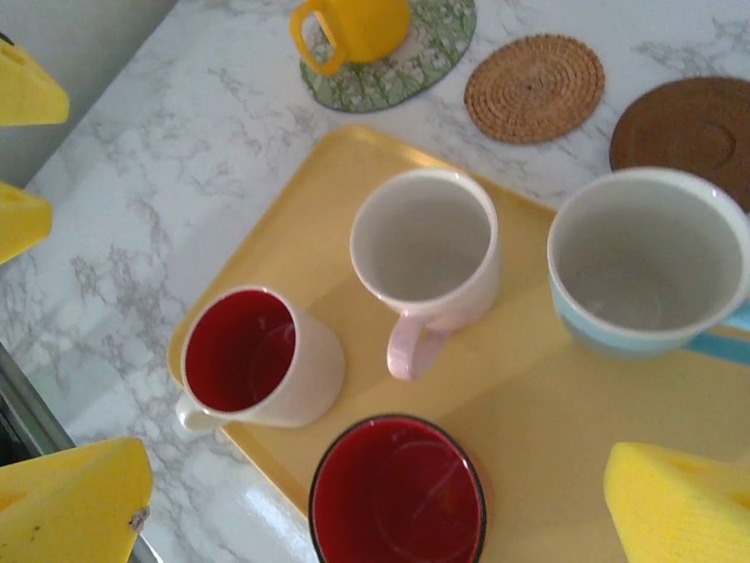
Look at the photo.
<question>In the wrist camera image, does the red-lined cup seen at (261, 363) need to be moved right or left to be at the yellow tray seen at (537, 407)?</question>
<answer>right</answer>
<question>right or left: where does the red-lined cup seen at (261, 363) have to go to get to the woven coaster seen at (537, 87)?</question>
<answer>right</answer>
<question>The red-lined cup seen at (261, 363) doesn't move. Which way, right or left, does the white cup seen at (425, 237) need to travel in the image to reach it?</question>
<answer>left</answer>
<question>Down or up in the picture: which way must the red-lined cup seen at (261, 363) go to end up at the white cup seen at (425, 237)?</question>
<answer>up</answer>
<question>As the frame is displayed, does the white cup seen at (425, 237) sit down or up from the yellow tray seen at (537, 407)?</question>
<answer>up</answer>
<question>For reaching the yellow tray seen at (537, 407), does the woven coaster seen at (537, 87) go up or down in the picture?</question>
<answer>down</answer>
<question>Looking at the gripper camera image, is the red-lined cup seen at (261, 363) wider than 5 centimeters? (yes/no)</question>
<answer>yes</answer>
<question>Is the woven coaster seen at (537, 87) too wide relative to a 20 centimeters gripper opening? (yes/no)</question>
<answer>no</answer>
